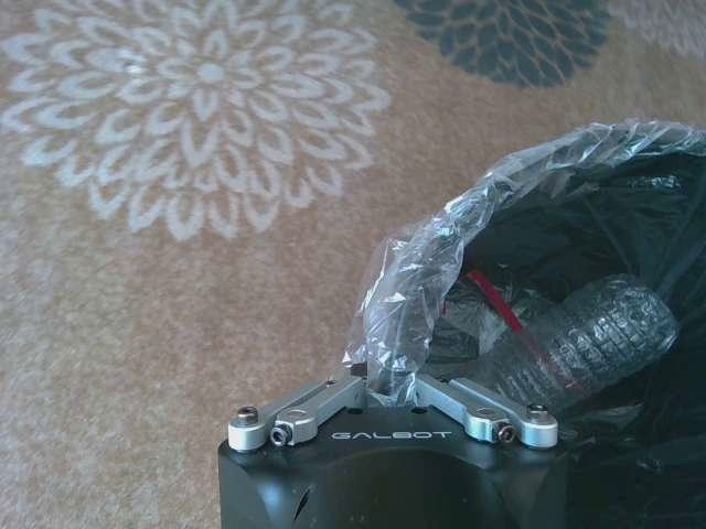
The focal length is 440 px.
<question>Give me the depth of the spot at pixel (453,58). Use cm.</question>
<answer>60.6cm</answer>
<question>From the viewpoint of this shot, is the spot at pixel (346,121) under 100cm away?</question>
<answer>Yes</answer>
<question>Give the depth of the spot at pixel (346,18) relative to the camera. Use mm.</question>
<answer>591mm</answer>
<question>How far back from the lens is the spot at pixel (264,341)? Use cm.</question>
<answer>45.5cm</answer>
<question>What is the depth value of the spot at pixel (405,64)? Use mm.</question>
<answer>588mm</answer>
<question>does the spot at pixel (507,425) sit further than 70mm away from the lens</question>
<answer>Yes</answer>
